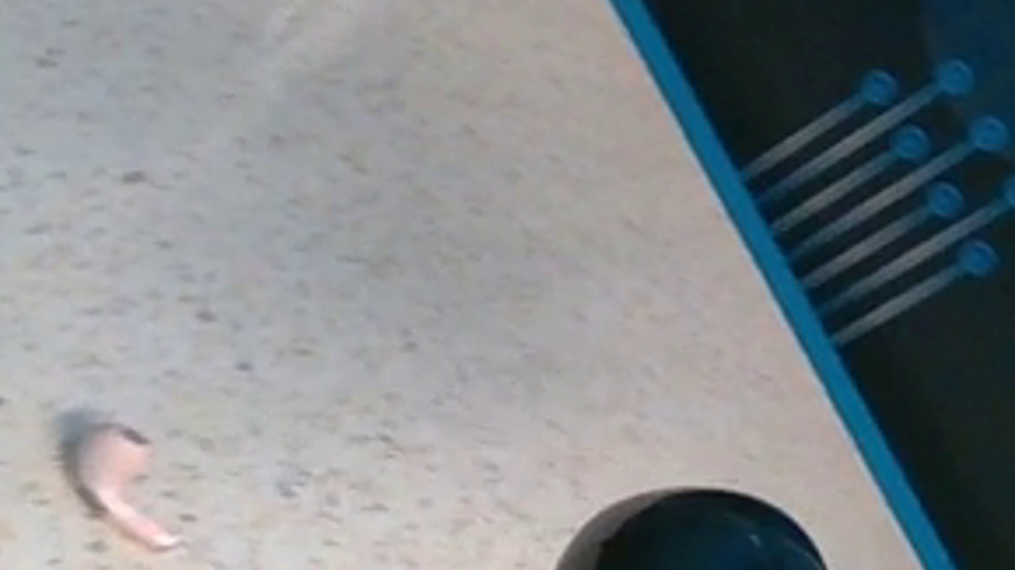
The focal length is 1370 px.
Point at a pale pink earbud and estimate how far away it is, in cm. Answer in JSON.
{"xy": [110, 456], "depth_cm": 30.6}
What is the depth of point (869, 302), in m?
0.77
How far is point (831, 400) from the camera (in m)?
0.71
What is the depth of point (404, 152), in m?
0.50
